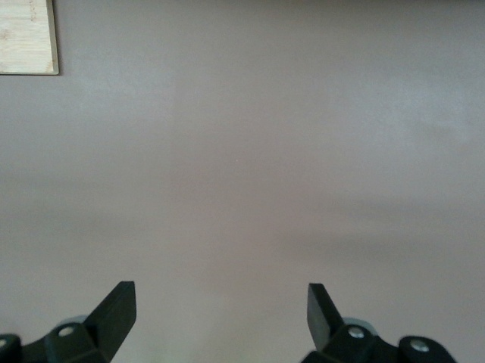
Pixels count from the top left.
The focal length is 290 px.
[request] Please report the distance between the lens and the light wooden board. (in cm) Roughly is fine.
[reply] About 53 centimeters
